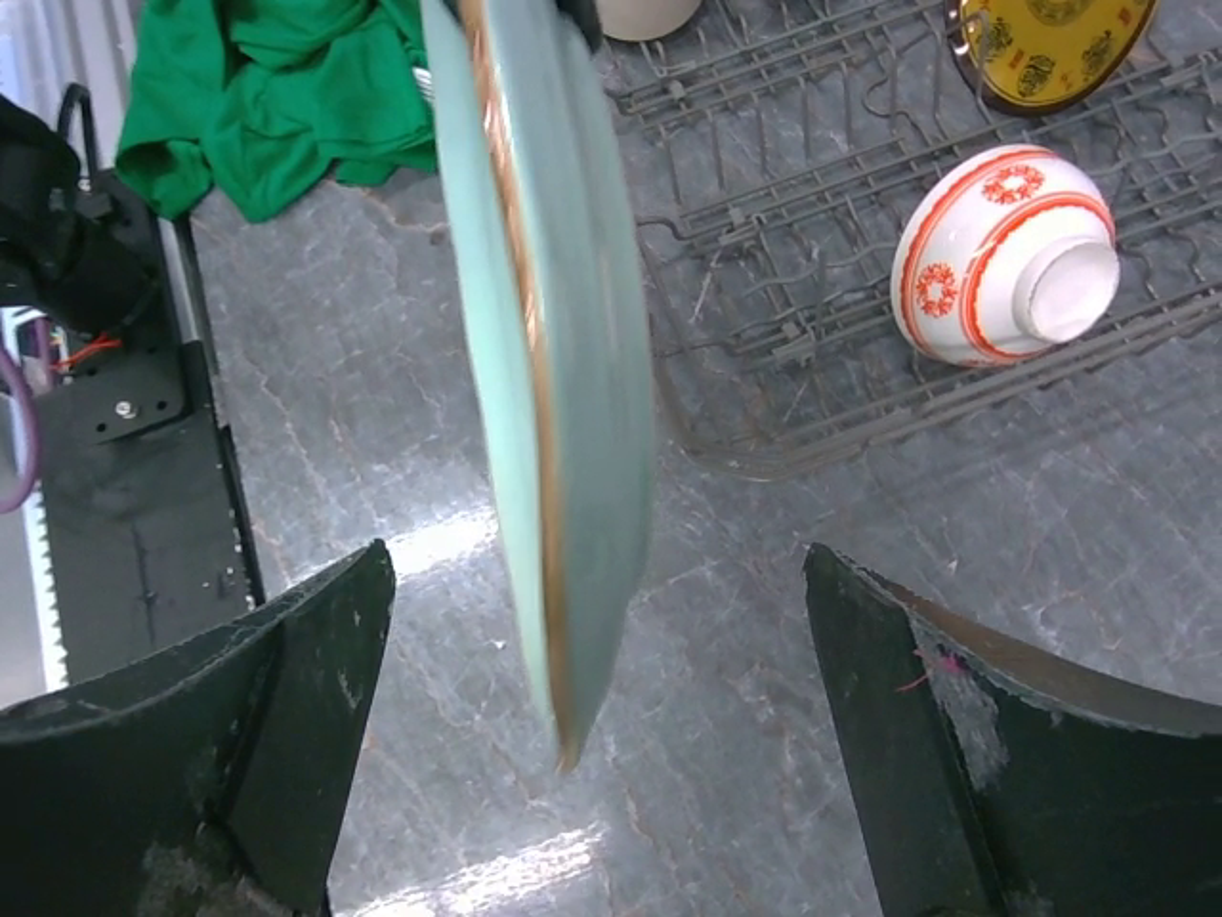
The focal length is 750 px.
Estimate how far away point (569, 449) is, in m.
0.091
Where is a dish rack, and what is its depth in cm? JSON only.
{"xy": [791, 128], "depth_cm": 48.0}
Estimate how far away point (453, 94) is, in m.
0.090
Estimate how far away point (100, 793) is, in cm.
6.3
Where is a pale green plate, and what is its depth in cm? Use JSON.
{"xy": [587, 373], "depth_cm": 9.3}
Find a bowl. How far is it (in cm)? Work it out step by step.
Position in the image: (1007, 266)
Edges: (959, 167), (1040, 352)
Span in pixels = √((1040 − 959)² + (352 − 167)²) = 202 px
True span ≈ 9.8 cm
Depth = focal length × true span ÷ span in pixels = 750 × 9.8 ÷ 202 = 36.4 cm
